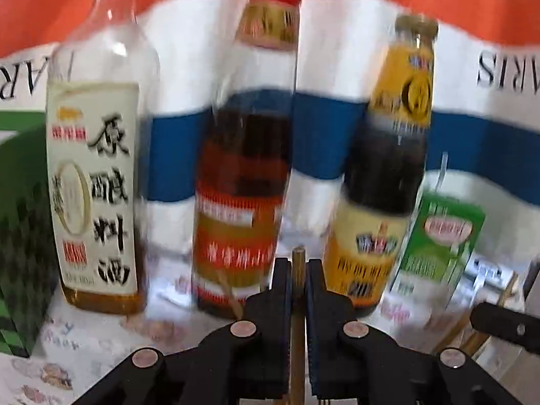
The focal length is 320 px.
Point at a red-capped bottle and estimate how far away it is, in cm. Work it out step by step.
Location: (244, 177)
Endpoints: (207, 128), (291, 143)
Apparent span = sqrt((291 - 207)^2 + (143 - 128)^2) = 85 px
Actual span ≈ 5.4 cm
Depth = focal length * actual span / apparent span = 320 * 5.4 / 85 = 20.3 cm
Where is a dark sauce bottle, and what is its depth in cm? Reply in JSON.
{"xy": [377, 177], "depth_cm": 21.4}
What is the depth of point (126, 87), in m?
0.147
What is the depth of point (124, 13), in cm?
14.6
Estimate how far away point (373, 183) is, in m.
0.216
